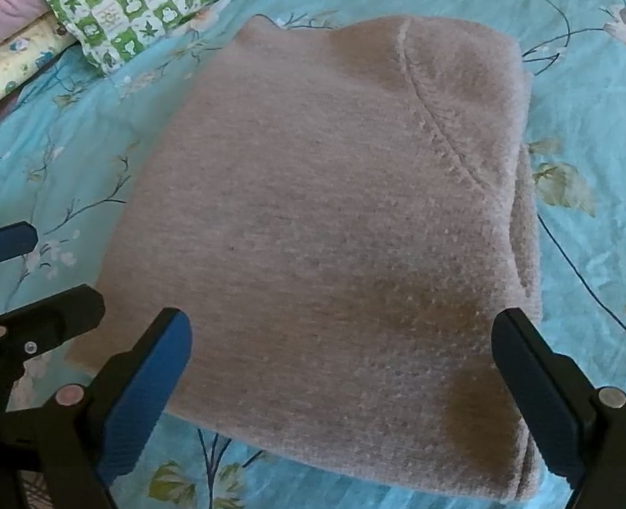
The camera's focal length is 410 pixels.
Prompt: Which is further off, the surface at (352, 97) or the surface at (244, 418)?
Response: surface at (352, 97)

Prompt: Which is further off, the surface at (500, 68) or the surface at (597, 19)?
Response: surface at (597, 19)

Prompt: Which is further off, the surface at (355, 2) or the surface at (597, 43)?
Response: surface at (355, 2)

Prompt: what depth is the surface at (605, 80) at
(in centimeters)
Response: 21.0

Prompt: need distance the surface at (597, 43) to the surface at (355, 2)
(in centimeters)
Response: 23.3

